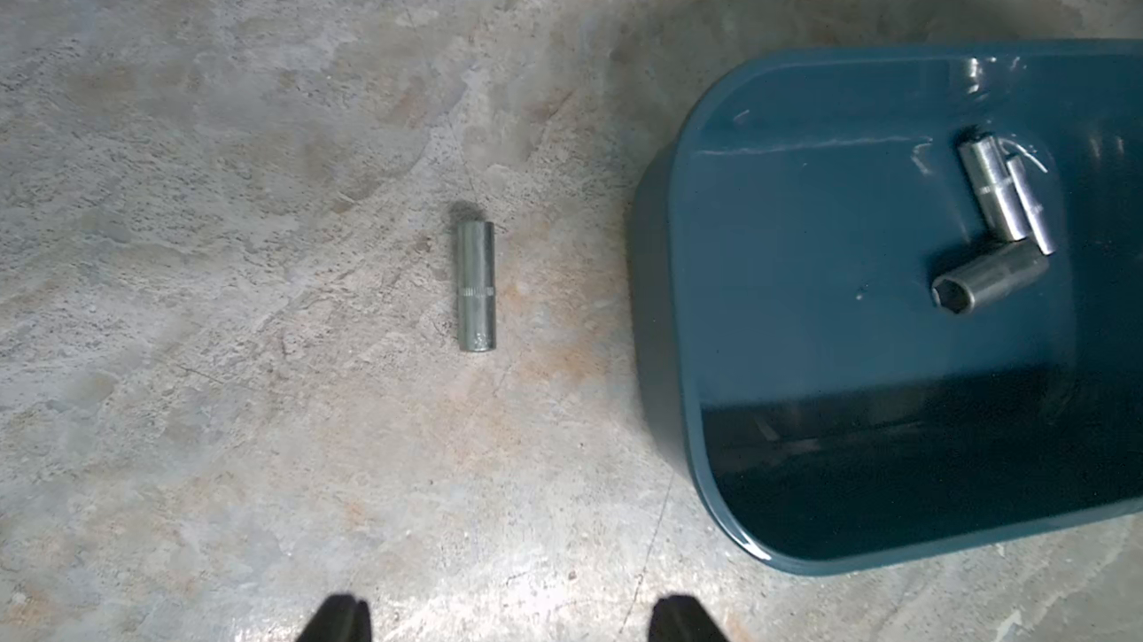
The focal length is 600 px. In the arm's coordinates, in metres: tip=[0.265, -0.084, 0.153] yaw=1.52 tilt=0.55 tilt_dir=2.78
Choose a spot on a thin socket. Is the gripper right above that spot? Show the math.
Thin socket: pixel (477, 266)
Going straight down, the gripper lands at: (446, 441)
Gap right in the image ≈ 0.011 m
Gap up in the image ≈ 0.065 m
Image right, in the arm's axes = (cos(yaw), sin(yaw)) = (cos(1.52), sin(1.52)) = (0.051, 0.999)
Image up, in the arm's axes = (-sin(yaw), cos(yaw)) = (-0.999, 0.051)
Move = gap right × image right + gap up × image up = 0.011 × (0.051, 0.999) + 0.065 × (-0.999, 0.051) = (-0.064, 0.014) m
New position = tip + move = (0.265, -0.084) + (-0.064, 0.014) = (0.201, -0.070) m
Length of the move = √((-0.064)² + 0.014²) = 0.066 m
Lined up (within 0.02 m)? 0.066 ≥ 0.02, so no
